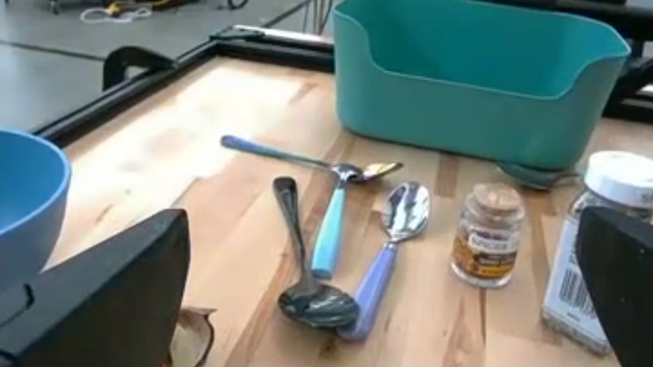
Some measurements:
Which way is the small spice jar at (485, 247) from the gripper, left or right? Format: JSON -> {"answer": "right"}
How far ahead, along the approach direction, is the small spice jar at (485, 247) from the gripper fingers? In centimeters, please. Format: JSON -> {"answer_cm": 22.0}
